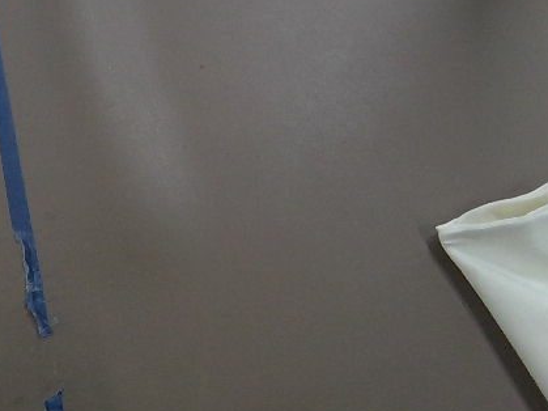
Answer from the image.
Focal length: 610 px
Let me know the depth of the point at column 483, row 76. Give it in millimetres. A rough figure will do. 398
Where along the depth axis is the point at column 200, row 259, counting from the camera (millimetres)? A rough figure will do. 323
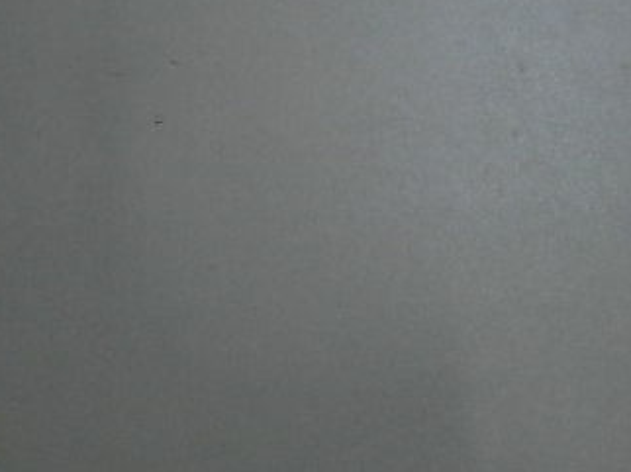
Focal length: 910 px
Let me know the depth of the point at column 24, row 253. Give it in millimetres. A rough figure will do. 274
Where along the depth axis is the point at column 379, row 81, counting from the camera (millimetres)? A rough figure will do. 291
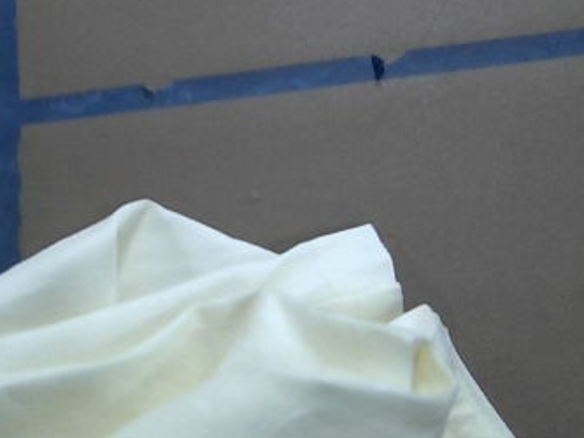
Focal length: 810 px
Let me know the depth of the point at column 348, row 307. Give it in millimetres. A rough figure will do. 230
Where along the depth axis is the point at column 60, row 174, counting from the camera (millimetres)? A rough figure will do. 258
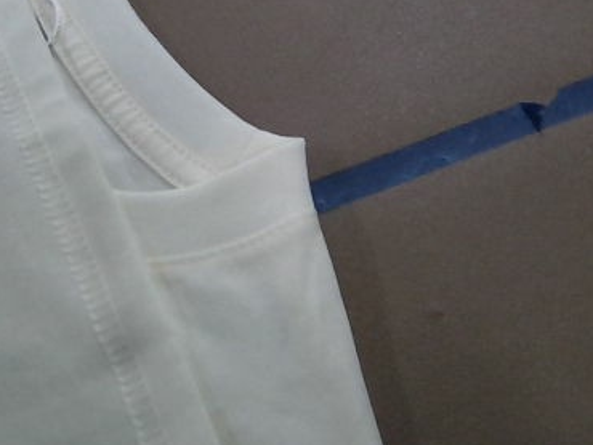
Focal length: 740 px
Let me know the depth of the point at column 318, row 50. Give it in millimetres. A rough figure will do. 223
Where along the depth axis is the point at column 491, row 439, counting from the camera (millimetres)? A rough figure will do. 188
